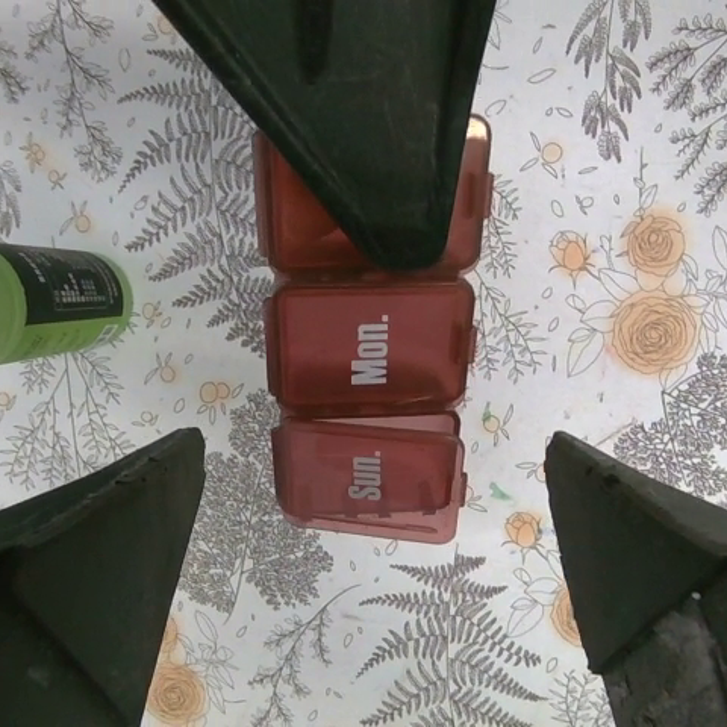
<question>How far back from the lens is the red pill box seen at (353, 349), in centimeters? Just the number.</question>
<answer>11.1</answer>
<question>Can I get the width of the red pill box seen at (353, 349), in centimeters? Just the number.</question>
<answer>2.6</answer>
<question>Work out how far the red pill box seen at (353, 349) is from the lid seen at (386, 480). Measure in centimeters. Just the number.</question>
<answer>2.9</answer>
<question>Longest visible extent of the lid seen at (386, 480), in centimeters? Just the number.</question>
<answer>3.9</answer>
